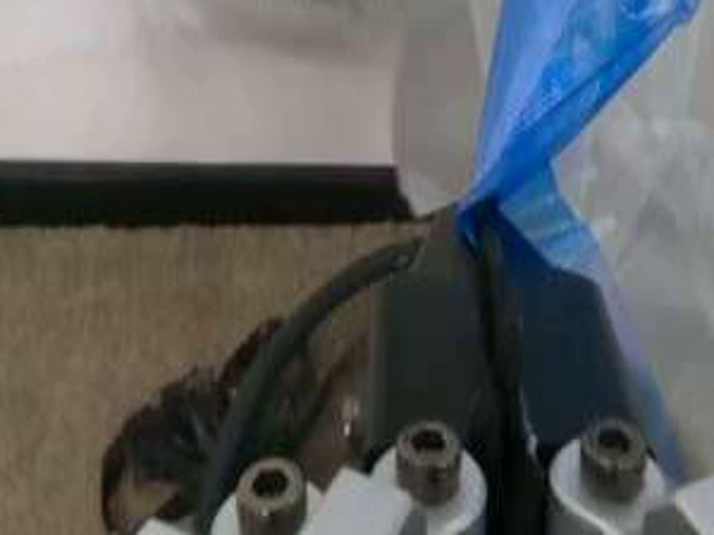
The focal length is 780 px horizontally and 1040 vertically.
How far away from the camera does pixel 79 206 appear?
1.839ft

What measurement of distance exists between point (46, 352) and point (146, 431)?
8.0cm

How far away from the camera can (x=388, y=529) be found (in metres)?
0.076

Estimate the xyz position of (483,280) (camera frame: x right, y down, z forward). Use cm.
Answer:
(2.0, 0.1, 11.9)

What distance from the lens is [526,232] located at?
13.6 centimetres

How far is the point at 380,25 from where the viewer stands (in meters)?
0.410

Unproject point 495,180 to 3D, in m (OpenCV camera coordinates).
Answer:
(0.025, -0.012, 0.137)

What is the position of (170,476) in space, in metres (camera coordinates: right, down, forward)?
(-0.119, 0.102, 0.515)

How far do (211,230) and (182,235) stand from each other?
0.022 m

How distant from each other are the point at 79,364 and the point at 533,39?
1.514 feet

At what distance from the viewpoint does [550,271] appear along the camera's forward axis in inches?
4.76

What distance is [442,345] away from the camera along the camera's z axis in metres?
0.106

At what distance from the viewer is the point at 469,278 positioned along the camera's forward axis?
119 mm

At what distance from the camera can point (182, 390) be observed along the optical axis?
0.541m

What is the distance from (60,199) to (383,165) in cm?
23.3

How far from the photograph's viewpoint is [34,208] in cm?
55.3

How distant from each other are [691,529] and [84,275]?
539 millimetres
